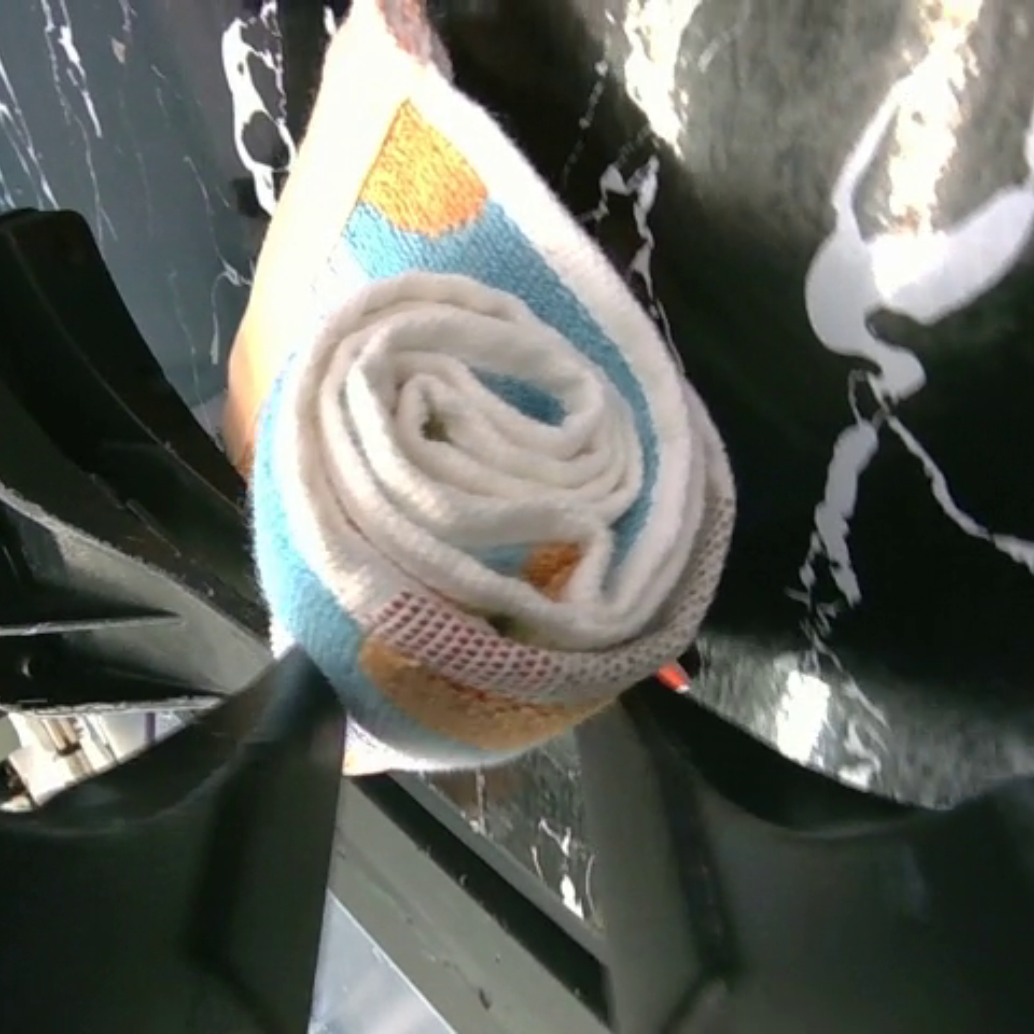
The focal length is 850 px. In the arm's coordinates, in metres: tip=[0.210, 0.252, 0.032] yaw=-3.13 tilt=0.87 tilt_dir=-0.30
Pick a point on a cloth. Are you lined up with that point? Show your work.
Cloth: pixel (477, 442)
Spot straight below the gripper: (552, 578)
Offset right in the picture ≈ 0.017 m (measured in the arm's xy plane; from this camera angle, the point appears left of the landing spot)
Offset up in the picture ≈ 0.051 m
Picture right, in the arm's axes = (cos(yaw), sin(yaw)) = (cos(-3.13), sin(-3.13)) = (-1.000, -0.012)
Picture up, in the arm's axes = (-sin(yaw), cos(yaw)) = (0.012, -1.000)
Move = offset right * picture right + offset up * picture up = 0.017 * (-1.000, -0.012) + 0.051 * (0.012, -1.000) = (-0.016, -0.051) m
Target = tip + move = (0.210, 0.252) + (-0.016, -0.051) = (0.194, 0.201) m
Distance to move = sqrt((-0.016)^2 + (-0.051)^2) = 0.053 m
Lined up (within 0.02 m)? 0.053 >= 0.02, so no
